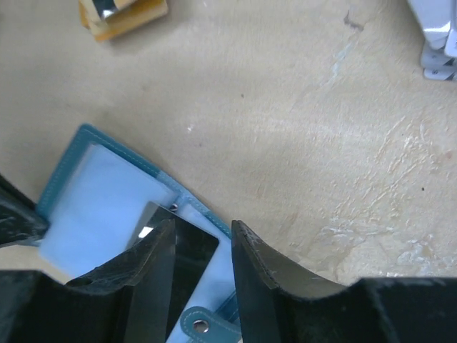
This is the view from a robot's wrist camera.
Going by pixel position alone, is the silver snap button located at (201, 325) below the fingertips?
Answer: Yes.
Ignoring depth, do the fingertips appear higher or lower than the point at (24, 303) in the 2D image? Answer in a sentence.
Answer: The fingertips are higher in the 2D image.
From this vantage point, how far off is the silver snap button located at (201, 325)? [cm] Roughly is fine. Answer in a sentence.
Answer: That's 18 cm.
